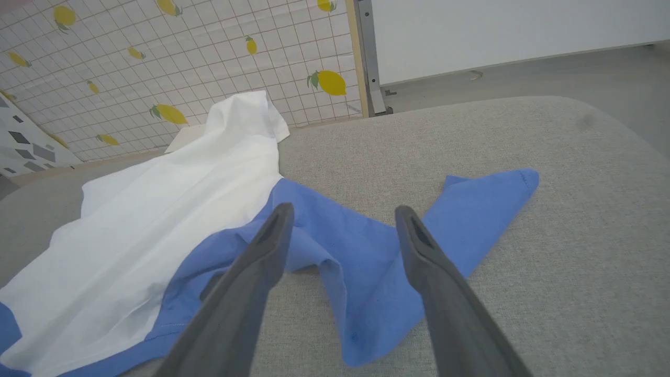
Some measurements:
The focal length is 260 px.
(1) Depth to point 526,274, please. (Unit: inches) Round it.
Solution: Its depth is about 8 in.
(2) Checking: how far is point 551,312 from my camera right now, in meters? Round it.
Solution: 0.17 m.
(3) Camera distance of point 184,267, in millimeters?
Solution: It's 212 mm away.
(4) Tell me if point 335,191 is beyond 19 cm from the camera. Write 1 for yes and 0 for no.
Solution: 1
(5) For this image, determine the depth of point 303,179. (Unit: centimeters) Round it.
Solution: The depth is 30 cm.
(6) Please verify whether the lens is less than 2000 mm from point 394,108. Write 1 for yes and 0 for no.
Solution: 1
